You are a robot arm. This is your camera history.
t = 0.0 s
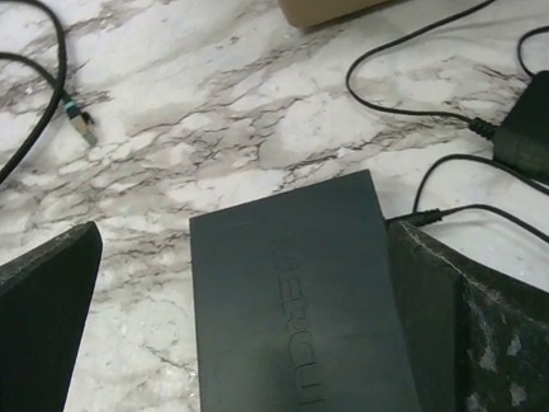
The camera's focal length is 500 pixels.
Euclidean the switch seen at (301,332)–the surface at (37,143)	26 centimeters
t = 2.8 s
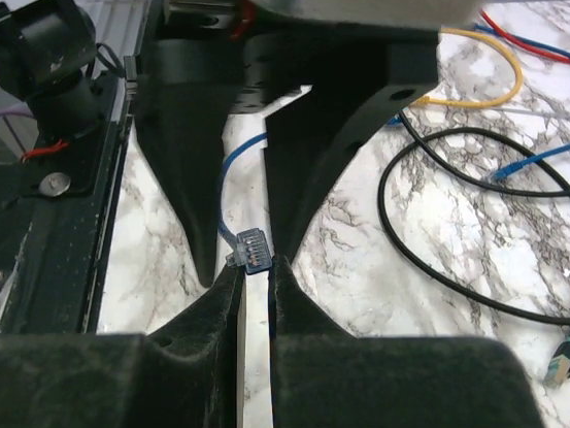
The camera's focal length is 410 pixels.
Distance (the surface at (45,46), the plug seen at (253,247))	33 centimeters
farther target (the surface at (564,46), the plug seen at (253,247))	the surface at (564,46)
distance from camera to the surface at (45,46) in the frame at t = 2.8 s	33 centimeters
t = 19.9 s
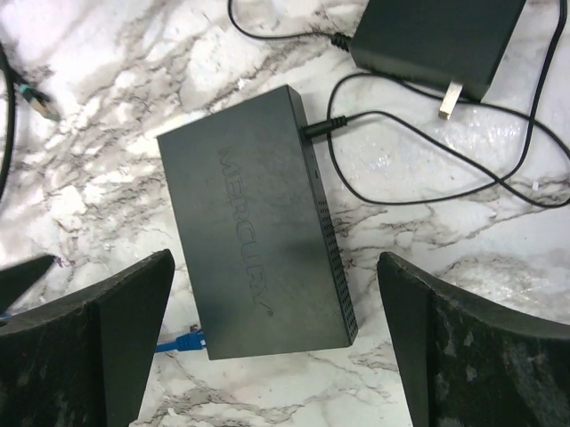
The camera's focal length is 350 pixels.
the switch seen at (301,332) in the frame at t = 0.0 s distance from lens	23 centimeters
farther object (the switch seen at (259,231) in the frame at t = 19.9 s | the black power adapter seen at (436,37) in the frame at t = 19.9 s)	the switch
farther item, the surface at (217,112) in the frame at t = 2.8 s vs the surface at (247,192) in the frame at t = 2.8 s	the surface at (247,192) in the frame at t = 2.8 s
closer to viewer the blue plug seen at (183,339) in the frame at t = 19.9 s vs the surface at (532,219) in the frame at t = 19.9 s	the surface at (532,219) in the frame at t = 19.9 s
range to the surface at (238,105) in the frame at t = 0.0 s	33 centimeters
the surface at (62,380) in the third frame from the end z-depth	12 centimeters
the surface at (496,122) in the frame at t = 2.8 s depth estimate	46 centimeters
